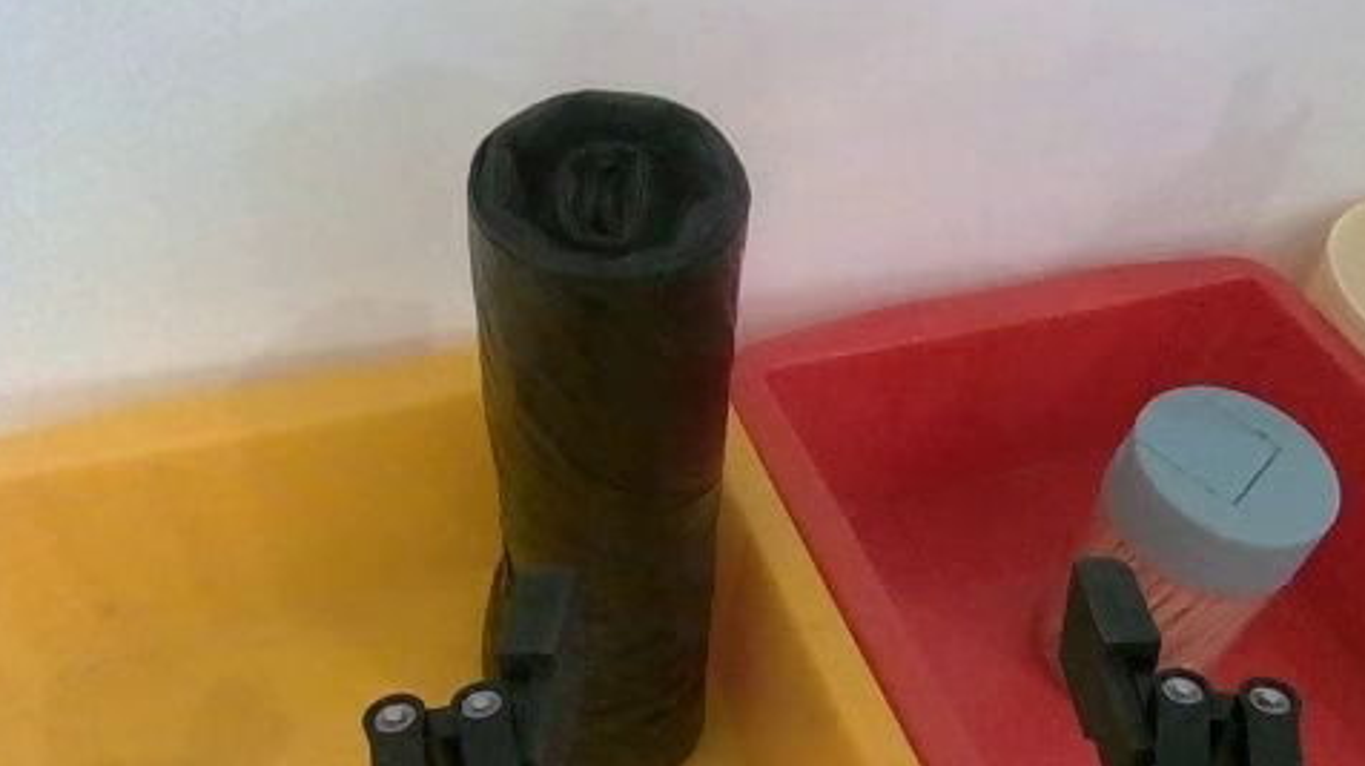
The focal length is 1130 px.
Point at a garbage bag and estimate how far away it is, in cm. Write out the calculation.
Location: (606, 454)
Edge pixels: (491, 448), (724, 448)
Apparent size = 724 - 491 = 233 px
Physical size ≈ 4.1 cm
Depth = focal length * physical size / apparent size = 1130 * 4.1 / 233 = 19.9 cm
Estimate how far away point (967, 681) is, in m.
0.323
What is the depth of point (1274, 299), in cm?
35.1
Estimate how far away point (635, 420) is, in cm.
18.3
